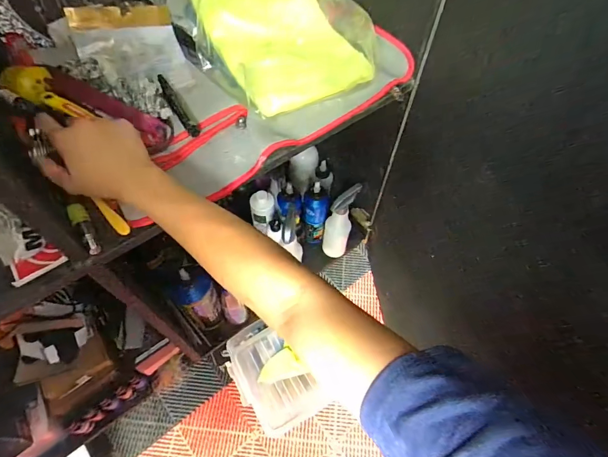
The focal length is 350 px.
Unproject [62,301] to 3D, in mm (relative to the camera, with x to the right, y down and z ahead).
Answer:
(-501, 151, 734)

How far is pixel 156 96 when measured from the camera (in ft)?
1.560

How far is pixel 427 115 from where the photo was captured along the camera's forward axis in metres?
0.606

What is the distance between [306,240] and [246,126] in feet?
1.720

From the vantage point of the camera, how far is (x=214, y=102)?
55.1 cm

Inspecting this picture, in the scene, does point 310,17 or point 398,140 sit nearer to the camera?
point 310,17

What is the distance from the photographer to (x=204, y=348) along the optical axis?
907 millimetres

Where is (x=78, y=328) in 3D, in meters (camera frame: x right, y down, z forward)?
(-0.443, 0.195, 0.694)

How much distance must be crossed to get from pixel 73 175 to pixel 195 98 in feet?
0.790

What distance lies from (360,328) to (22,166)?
0.433m

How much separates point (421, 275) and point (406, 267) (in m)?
0.055

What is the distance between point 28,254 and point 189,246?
18.8cm

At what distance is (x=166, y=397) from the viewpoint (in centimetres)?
128.9

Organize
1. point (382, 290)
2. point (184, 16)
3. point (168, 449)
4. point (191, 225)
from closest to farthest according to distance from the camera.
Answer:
point (191, 225) < point (184, 16) < point (382, 290) < point (168, 449)

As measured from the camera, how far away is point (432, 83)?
0.580 m

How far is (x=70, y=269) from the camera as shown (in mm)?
406

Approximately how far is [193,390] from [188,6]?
122.9cm

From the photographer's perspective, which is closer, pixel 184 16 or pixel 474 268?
pixel 184 16

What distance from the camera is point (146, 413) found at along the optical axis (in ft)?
4.149

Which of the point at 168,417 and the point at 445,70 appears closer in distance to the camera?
the point at 445,70

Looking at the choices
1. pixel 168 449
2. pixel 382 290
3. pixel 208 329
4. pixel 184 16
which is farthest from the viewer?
pixel 168 449

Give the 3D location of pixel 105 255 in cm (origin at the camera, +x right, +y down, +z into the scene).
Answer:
(-23.6, 3.2, 42.2)

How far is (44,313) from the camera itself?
0.713 meters
